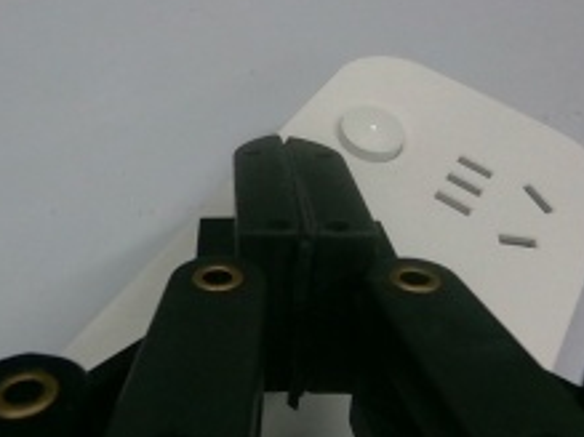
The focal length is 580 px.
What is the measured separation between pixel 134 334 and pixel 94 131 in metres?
0.09

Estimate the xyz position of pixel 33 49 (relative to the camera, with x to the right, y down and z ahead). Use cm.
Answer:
(-8.2, -5.4, 17.7)

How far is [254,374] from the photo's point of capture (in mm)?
59

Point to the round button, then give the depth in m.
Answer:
[372,131], 0.129 m

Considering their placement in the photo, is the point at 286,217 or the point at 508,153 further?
the point at 508,153

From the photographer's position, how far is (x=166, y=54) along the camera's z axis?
0.607 feet

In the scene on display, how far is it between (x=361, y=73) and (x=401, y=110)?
15mm

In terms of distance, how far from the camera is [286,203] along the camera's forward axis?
0.09m

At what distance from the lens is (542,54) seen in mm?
216

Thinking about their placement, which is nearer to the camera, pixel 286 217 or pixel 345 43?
pixel 286 217

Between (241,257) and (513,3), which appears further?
(513,3)

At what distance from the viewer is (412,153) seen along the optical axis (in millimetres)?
130

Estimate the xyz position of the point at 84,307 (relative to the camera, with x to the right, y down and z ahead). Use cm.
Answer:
(-4.8, 2.0, 12.8)

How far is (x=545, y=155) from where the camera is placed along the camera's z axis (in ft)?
0.45

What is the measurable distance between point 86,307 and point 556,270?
0.325 feet

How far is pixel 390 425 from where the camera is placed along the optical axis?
72mm

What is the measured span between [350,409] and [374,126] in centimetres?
6.7

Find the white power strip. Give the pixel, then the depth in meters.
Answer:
(532, 246), 0.122 meters

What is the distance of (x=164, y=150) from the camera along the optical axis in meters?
0.16
